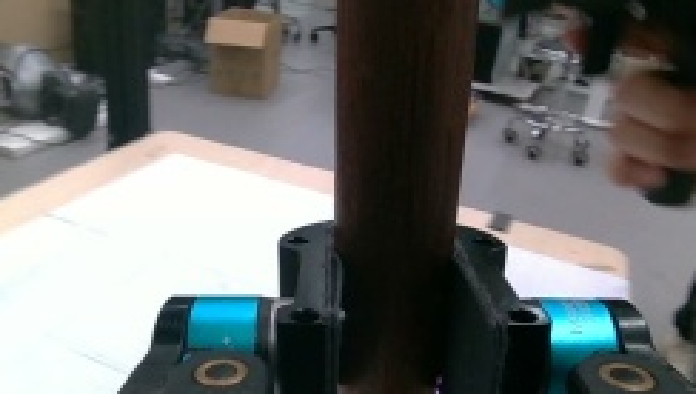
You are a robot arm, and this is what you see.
Prompt: Give me the direct distance from pixel (320, 24) to pixel (212, 7). I need it in metres. Just the number.
Response: 1.43

Prompt: Give me the direct distance from pixel (497, 101) to pixel (238, 326). I need it in metres. Just the number.
Response: 3.68

Prompt: Give me the direct distance from pixel (138, 226) to pixel (512, 135). I need it in metres. Just the number.
Response: 2.71

Prompt: What's the range from the camera to pixel (320, 24) in metres? Just the number.
Response: 4.96

Prompt: Tell me the distance from the camera to pixel (497, 101). I need it in metres. Just the number.
Response: 3.62

